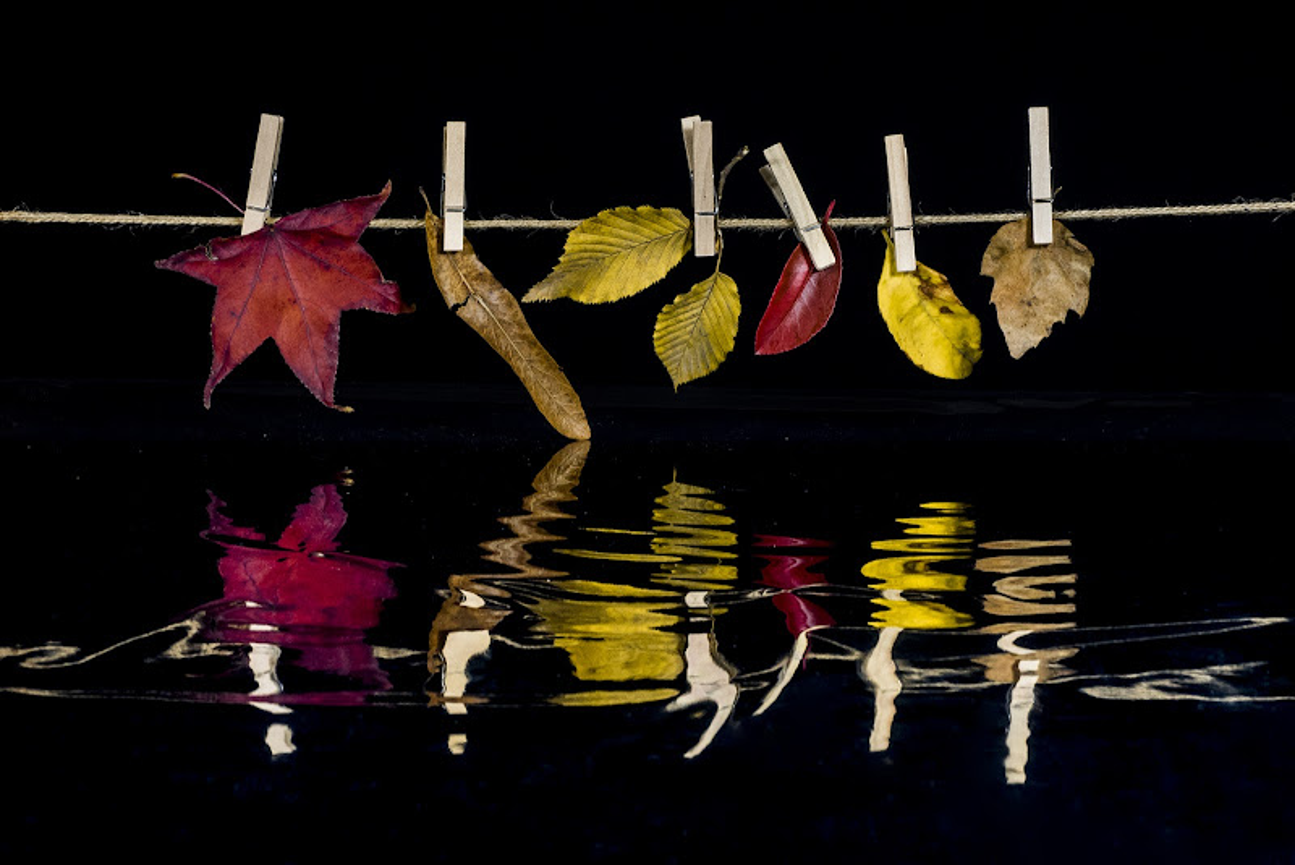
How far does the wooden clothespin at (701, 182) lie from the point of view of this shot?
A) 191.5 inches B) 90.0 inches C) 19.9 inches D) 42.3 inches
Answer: D
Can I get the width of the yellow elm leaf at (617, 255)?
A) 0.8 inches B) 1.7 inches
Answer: B
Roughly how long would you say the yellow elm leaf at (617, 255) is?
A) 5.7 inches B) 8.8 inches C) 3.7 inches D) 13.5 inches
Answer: C
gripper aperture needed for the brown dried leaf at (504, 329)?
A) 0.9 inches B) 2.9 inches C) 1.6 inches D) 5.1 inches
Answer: A
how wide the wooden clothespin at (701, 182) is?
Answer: 0.4 inches.
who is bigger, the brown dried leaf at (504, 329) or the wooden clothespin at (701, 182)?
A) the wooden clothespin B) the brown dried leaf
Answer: B
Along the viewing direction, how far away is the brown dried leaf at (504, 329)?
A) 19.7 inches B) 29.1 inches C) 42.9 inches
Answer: C
